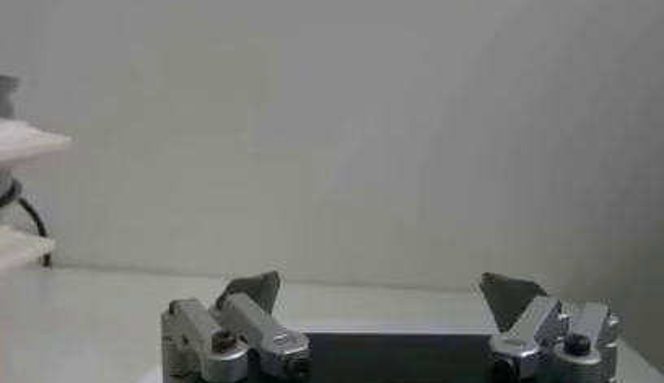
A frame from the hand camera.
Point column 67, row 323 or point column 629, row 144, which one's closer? point column 67, row 323
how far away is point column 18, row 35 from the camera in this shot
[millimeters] 592 mm
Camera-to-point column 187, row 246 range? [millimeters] 637 mm
